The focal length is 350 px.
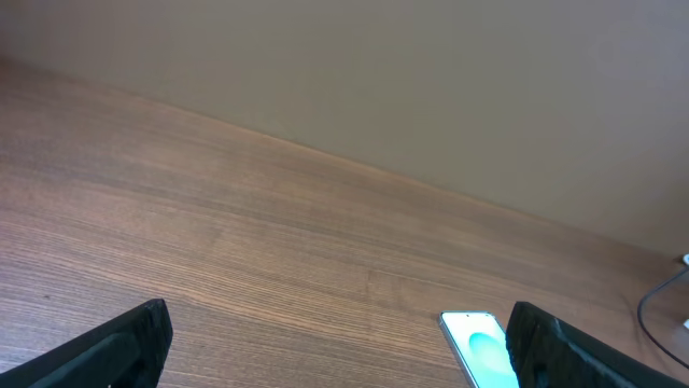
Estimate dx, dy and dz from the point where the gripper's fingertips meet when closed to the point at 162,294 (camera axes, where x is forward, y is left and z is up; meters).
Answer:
(0.188, 0.148, -0.048)

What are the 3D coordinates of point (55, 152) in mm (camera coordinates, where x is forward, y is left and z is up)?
(390, 327, 48)

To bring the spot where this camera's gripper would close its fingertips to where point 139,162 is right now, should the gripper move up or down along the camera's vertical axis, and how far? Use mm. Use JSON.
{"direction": "up", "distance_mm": 74}

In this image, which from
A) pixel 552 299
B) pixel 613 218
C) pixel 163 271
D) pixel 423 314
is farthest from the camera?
pixel 613 218

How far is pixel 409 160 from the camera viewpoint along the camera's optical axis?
0.633 meters

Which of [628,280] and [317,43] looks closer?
[317,43]

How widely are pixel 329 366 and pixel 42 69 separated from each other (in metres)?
0.637

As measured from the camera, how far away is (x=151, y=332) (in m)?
0.084

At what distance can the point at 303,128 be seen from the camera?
60.6 cm

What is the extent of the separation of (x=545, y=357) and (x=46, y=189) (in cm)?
42.9

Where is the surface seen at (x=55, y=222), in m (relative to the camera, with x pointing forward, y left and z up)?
(0.309, 0.259, -0.025)

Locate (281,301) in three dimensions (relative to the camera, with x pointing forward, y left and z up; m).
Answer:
(0.316, 0.058, -0.096)

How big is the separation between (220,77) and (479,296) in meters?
0.503

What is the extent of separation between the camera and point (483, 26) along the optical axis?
51.8 cm

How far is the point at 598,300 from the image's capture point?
0.494m

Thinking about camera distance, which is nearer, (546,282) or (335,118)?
(546,282)

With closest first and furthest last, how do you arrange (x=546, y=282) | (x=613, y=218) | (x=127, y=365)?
(x=127, y=365) → (x=546, y=282) → (x=613, y=218)

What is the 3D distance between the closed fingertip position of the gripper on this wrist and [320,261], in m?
0.287

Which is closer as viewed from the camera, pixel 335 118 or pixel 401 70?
pixel 401 70

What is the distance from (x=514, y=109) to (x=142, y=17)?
1.981 ft

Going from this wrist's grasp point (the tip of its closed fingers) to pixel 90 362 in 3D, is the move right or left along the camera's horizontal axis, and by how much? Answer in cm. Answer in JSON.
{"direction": "left", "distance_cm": 4.6}

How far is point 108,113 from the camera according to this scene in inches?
19.61

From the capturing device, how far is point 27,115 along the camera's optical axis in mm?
433

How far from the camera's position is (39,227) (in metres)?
0.299

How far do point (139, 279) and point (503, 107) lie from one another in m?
0.566

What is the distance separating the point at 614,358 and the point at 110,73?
27.58 inches

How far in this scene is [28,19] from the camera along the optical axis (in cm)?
52.7
